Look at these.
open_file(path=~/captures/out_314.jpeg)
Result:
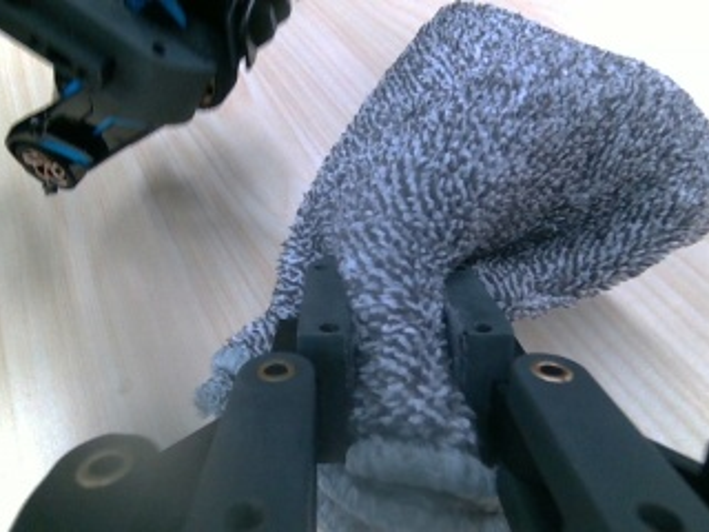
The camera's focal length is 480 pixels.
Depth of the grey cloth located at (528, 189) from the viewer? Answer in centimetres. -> 9.1
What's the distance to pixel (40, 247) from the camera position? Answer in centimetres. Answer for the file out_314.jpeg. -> 22.5
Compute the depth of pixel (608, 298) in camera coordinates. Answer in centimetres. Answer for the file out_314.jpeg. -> 17.5
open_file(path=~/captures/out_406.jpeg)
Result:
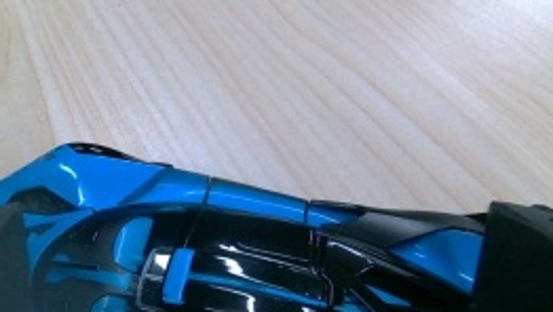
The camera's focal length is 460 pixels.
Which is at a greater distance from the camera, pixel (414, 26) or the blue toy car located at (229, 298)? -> pixel (414, 26)
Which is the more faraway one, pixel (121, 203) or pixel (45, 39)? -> pixel (45, 39)
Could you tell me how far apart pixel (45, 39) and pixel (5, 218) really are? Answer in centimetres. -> 11.8
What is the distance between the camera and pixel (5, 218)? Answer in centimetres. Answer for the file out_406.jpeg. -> 7.1
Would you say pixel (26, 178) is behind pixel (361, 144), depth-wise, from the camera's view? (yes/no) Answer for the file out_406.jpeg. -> no
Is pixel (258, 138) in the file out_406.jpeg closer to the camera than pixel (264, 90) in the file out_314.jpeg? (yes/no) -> yes
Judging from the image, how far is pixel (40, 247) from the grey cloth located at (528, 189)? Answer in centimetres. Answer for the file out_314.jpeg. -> 22.6
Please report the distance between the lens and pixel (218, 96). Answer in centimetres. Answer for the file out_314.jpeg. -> 11.7
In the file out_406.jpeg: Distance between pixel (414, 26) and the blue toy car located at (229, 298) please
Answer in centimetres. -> 14.8
